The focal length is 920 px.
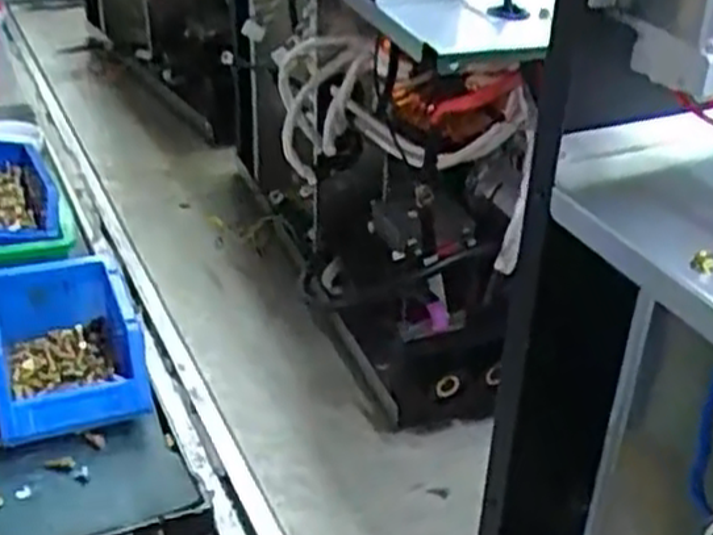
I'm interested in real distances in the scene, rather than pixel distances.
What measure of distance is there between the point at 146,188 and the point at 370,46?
0.446 m

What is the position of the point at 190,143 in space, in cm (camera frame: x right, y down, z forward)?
(-22.7, -16.9, 126.2)

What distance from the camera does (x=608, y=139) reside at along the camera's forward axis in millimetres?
431

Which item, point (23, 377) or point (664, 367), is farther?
point (23, 377)

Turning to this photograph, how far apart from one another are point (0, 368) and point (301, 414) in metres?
0.240

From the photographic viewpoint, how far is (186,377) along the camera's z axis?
32.36 inches

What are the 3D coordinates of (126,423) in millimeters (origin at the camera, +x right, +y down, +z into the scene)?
(-172, 118, 701)

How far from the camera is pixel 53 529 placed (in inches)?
24.74

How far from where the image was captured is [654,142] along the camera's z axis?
447 millimetres

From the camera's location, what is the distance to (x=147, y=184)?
1137 millimetres

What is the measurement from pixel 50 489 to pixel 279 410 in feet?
0.641

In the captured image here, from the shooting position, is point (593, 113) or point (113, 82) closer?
point (593, 113)

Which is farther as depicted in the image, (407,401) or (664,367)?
(407,401)

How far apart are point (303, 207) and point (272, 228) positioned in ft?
0.133

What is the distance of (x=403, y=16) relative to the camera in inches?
27.63

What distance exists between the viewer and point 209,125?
4.180ft

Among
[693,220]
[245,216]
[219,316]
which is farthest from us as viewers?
[245,216]

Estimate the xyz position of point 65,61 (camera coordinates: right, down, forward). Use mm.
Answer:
(-464, -330, 1482)

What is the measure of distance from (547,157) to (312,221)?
55.3 centimetres

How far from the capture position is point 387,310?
0.733 meters

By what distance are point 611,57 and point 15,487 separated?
494 millimetres

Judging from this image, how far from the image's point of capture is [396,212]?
2.730ft

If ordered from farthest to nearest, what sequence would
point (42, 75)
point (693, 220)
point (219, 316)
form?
point (42, 75) → point (219, 316) → point (693, 220)
